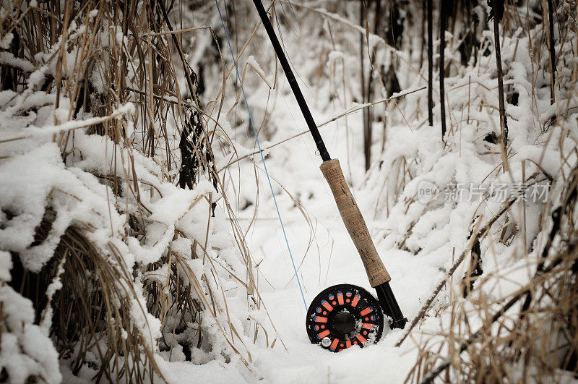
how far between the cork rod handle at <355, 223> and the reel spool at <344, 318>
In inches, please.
~4.8 in
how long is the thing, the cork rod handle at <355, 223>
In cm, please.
~17.1 cm
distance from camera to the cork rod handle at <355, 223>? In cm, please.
~76.8 cm
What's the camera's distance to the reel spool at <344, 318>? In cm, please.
~75.1 cm
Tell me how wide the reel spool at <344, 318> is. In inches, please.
~3.9 in
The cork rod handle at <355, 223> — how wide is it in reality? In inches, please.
~0.9 in
